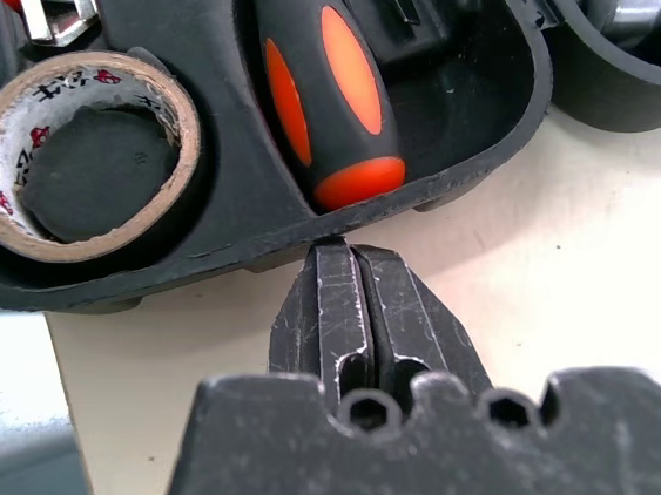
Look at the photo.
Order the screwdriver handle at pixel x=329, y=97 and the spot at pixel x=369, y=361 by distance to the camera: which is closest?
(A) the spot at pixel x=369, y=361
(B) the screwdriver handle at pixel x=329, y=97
A
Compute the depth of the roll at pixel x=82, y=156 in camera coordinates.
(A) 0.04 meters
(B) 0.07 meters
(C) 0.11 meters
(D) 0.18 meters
C
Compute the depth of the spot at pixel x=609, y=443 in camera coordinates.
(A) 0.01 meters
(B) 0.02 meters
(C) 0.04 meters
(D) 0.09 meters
C
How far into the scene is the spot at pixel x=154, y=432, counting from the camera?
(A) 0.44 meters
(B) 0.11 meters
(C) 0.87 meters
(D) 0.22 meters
B
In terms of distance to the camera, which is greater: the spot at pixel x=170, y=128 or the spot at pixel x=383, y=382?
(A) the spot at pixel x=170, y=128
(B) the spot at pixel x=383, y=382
A
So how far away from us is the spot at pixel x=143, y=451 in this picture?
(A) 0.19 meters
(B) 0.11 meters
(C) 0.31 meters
B
